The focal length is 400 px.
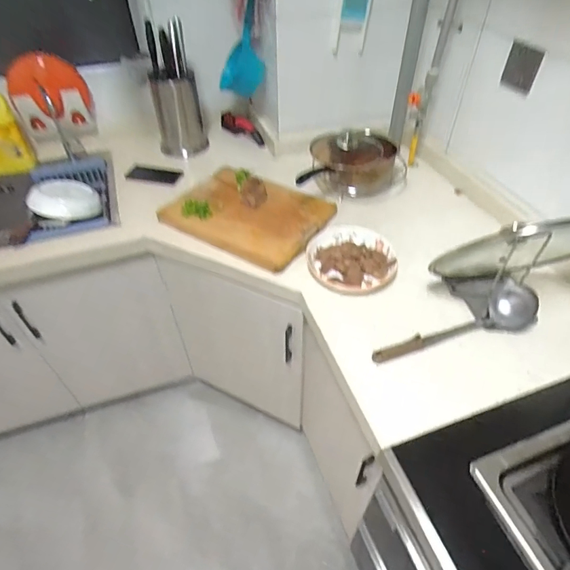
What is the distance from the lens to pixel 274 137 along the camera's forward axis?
4.208ft

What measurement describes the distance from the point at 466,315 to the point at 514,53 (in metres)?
0.611

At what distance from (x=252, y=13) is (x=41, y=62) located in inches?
25.91

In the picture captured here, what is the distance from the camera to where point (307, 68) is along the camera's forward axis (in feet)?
3.799

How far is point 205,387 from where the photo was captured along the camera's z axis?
150.4cm

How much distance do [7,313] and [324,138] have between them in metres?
0.981

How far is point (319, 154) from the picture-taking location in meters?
1.100

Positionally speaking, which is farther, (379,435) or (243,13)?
(243,13)

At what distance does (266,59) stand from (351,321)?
0.895m

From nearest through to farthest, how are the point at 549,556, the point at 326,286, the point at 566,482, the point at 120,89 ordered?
the point at 549,556 < the point at 566,482 < the point at 326,286 < the point at 120,89

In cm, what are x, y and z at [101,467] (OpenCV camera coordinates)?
(-65.0, 64.8, 142.4)

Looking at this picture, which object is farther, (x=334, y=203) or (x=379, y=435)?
(x=334, y=203)

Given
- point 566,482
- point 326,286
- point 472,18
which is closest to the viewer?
point 566,482

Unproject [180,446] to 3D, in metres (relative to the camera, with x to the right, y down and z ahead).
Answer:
(-0.374, 0.579, 1.443)

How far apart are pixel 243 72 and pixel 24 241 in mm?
803

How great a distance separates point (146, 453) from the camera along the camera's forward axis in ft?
4.743

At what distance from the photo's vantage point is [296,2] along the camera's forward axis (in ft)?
3.405

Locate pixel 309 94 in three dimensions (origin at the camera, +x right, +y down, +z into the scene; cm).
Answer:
(7.3, -57.2, 120.4)

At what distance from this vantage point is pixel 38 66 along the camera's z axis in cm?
120.8

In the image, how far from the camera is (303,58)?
1.138 m

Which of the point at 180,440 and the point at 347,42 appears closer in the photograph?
the point at 347,42

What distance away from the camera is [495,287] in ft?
2.647

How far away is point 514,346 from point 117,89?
142.5cm
